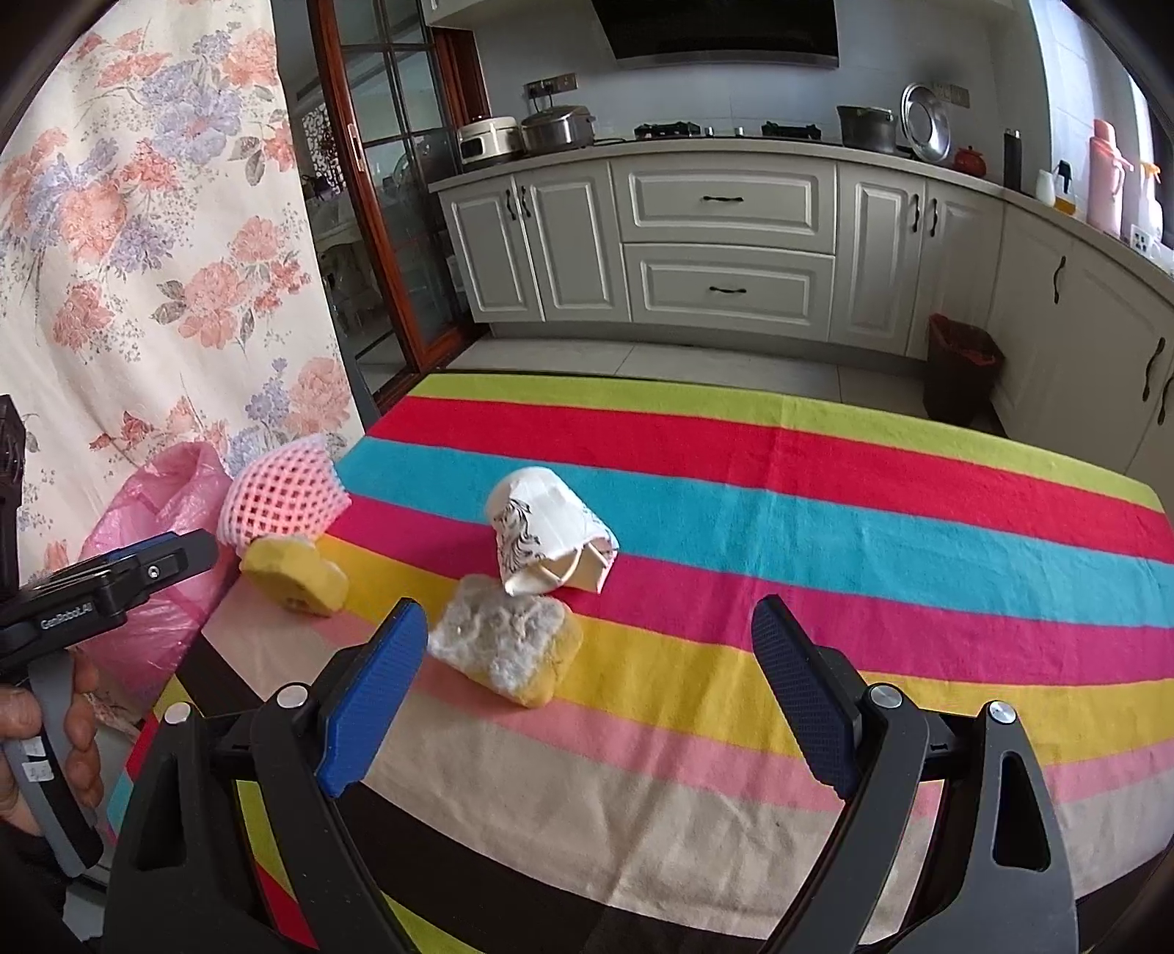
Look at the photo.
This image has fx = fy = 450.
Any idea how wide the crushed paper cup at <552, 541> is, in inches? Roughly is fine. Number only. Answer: 2
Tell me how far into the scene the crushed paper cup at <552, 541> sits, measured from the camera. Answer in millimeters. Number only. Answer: 194
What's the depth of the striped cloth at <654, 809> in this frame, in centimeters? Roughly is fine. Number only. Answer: 15
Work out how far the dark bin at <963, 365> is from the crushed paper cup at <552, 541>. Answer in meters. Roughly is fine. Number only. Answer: 1.40
